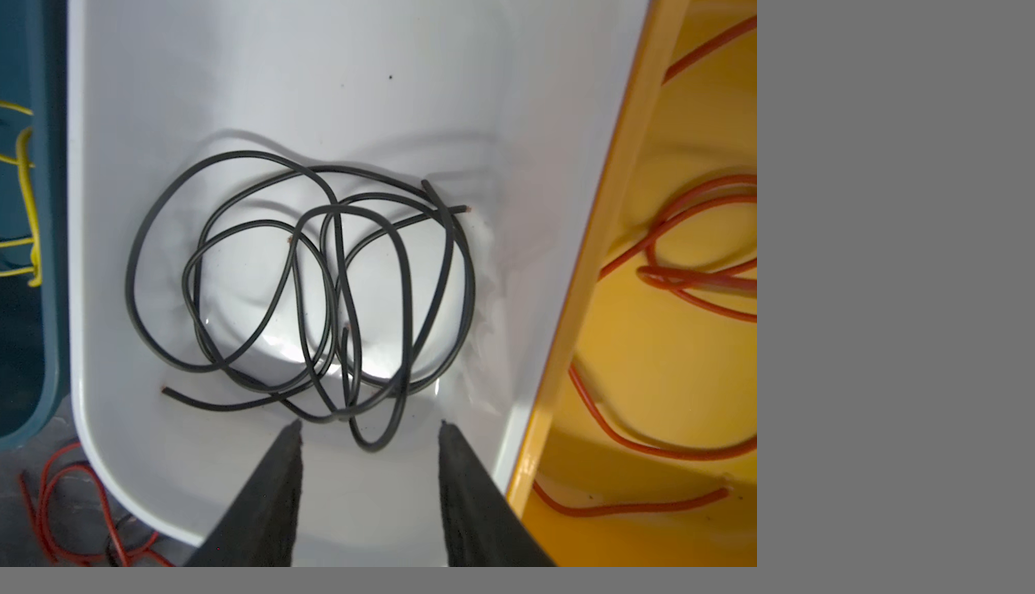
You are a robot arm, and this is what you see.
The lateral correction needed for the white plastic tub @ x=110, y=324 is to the left.
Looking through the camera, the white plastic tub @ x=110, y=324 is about 13.9 cm away.
